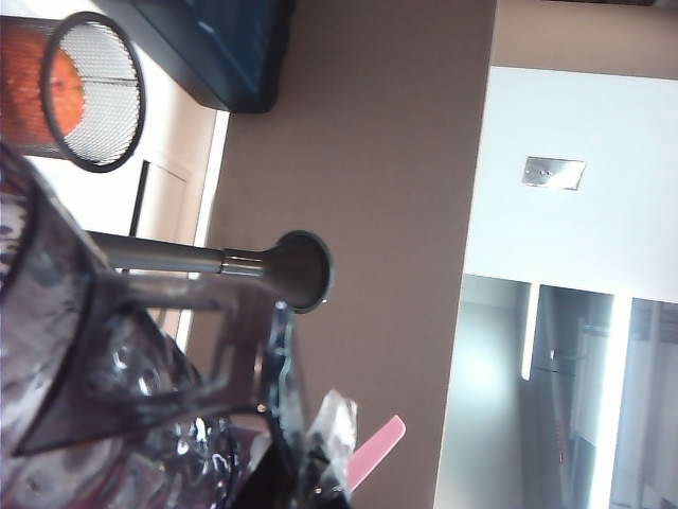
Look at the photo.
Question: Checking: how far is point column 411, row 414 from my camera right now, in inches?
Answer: 21.5 inches

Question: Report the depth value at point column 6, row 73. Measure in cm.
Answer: 25.9 centimetres

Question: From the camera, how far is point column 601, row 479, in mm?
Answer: 3372 millimetres

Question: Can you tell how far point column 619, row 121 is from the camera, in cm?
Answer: 192.9 centimetres

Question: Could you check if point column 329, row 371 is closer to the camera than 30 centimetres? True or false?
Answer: False

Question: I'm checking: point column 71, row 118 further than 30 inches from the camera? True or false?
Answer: False

